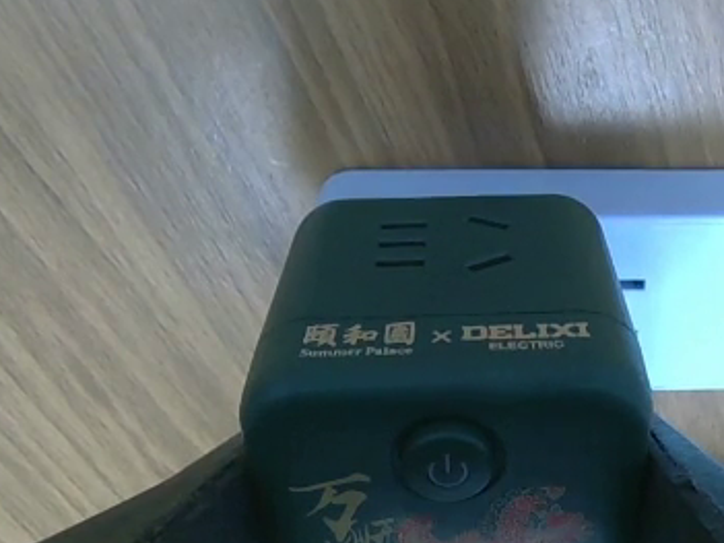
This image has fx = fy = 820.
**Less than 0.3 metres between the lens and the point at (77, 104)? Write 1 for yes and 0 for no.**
1

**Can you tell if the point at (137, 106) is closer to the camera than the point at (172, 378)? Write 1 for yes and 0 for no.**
1

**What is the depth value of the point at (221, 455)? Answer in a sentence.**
The image puts the point at (221, 455) at a depth of 0.121 metres.

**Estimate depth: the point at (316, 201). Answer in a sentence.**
The point at (316, 201) has a depth from the camera of 0.187 metres.

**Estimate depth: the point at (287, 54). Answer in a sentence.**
The estimated depth of the point at (287, 54) from the camera is 0.170 metres.

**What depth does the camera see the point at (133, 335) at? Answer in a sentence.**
The distance from the camera to the point at (133, 335) comes out to 0.209 metres.

